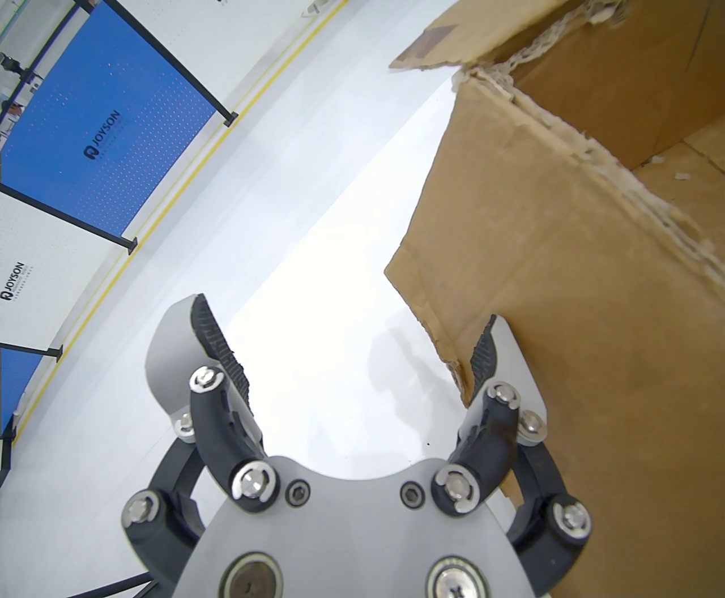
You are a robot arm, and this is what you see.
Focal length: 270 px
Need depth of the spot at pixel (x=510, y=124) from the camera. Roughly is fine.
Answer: 0.1 meters
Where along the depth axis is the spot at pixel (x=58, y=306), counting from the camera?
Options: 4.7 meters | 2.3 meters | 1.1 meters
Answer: 2.3 meters
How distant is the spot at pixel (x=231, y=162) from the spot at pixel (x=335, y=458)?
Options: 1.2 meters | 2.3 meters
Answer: 2.3 meters
